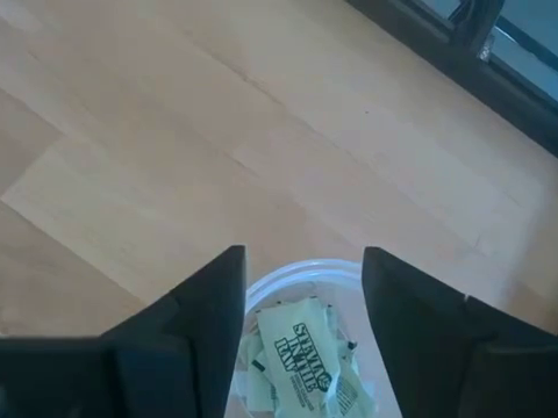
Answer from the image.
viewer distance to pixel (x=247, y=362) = 183mm
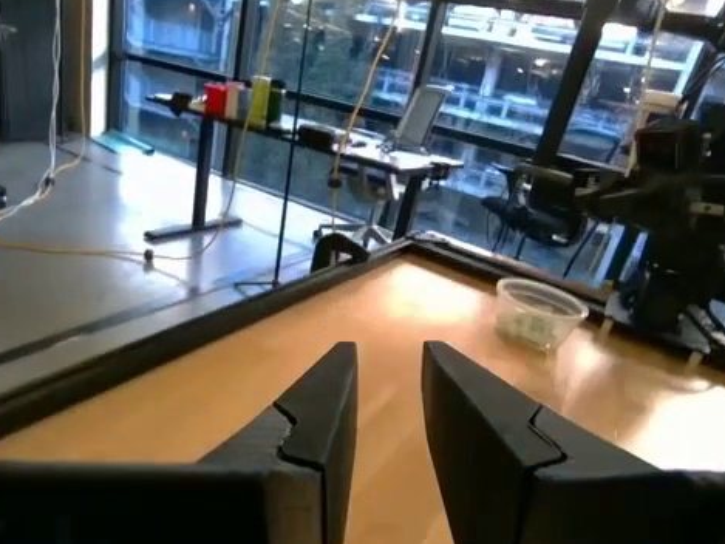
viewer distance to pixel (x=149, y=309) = 2168mm
